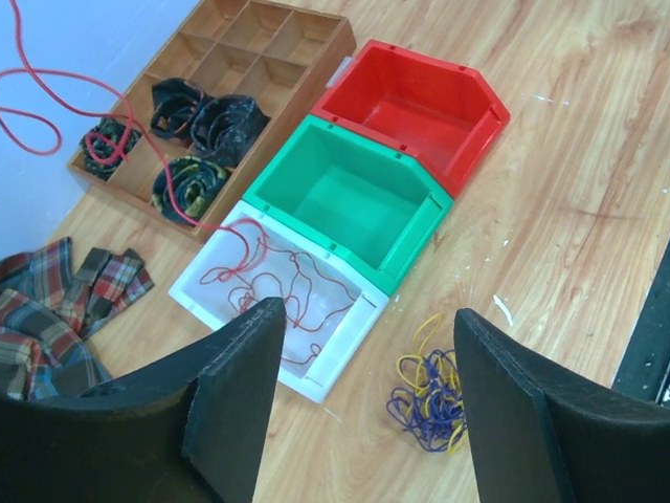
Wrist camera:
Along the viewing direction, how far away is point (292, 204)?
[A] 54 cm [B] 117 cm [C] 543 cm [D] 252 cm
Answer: [A]
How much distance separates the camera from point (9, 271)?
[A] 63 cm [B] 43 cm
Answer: [A]
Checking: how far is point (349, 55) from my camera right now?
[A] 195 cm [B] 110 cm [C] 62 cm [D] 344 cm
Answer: [C]
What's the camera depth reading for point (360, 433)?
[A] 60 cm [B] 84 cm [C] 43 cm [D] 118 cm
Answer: [C]
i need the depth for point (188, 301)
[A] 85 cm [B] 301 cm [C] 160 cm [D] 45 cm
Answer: [D]
